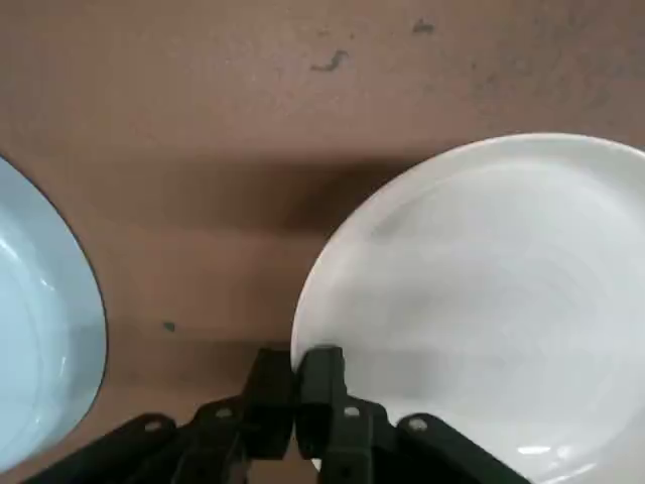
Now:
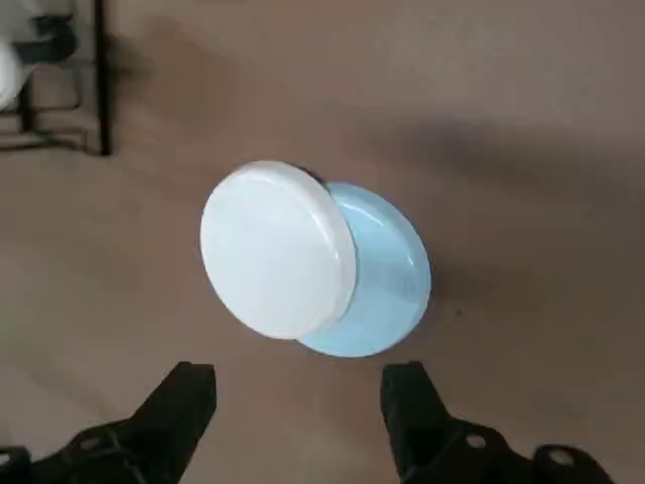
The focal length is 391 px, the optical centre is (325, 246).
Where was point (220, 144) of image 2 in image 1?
out of view
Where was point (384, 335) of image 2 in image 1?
[22, 410]
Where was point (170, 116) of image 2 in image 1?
out of view
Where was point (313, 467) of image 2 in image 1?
out of view
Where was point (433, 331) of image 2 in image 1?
[137, 371]
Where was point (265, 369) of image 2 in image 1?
out of view
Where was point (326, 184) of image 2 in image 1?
out of view
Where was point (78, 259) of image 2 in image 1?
out of view
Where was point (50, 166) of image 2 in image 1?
out of view
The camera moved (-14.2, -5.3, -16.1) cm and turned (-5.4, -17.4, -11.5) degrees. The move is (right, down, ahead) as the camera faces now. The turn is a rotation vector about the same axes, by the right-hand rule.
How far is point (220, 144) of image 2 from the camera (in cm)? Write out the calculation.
Same point in image 1: out of view, so can't triangulate
Depth: about 39.3 cm
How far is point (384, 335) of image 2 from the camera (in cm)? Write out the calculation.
Same point in image 1: (22, 410)
Lens distortion: small
Without the rotation = (22, 410) rotated by (5.4, 17.4, 11.5) degrees = (167, 305)
Disparity in x = 167 - 384 = -217 px
Pixels from centre = 167 - 325 = -158 px
Depth = (focal length * move right - pixels from centre * move ahead) / disparity = (391 * (-14.2) - (-158) * (-16.1)) / (-217) = (-5552.2 - 2543.8) / (-217) = -8096 / (-217) = 37.3 cm
